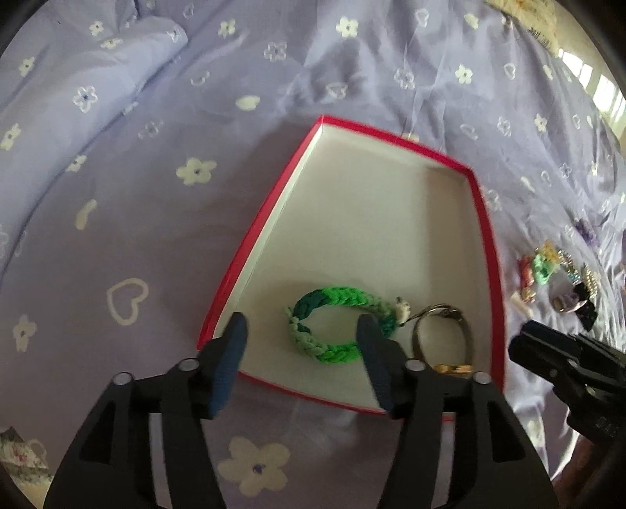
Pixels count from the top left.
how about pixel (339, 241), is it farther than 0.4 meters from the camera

No

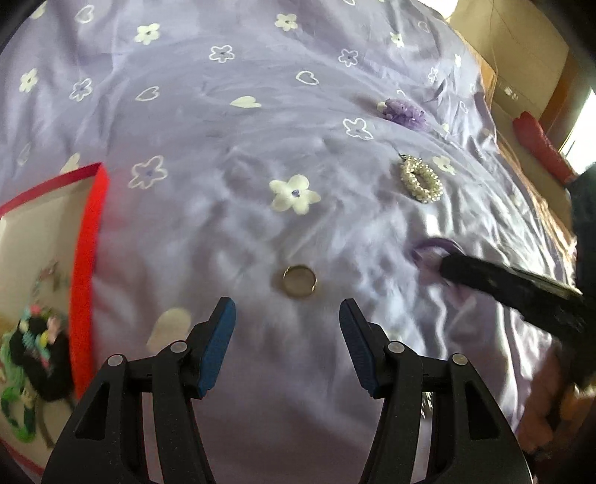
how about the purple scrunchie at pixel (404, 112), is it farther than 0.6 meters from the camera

No

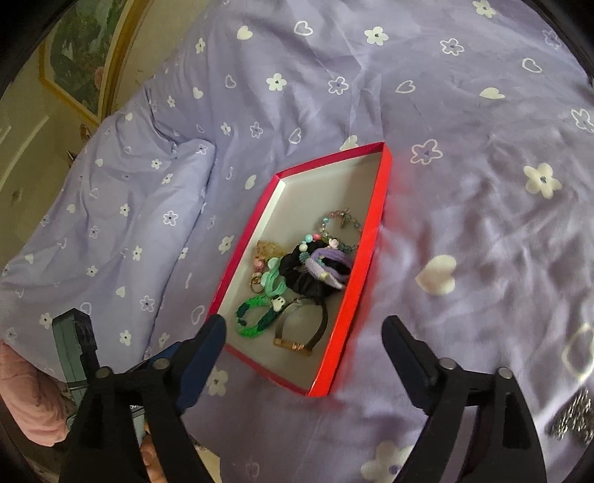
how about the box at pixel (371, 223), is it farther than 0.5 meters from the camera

No

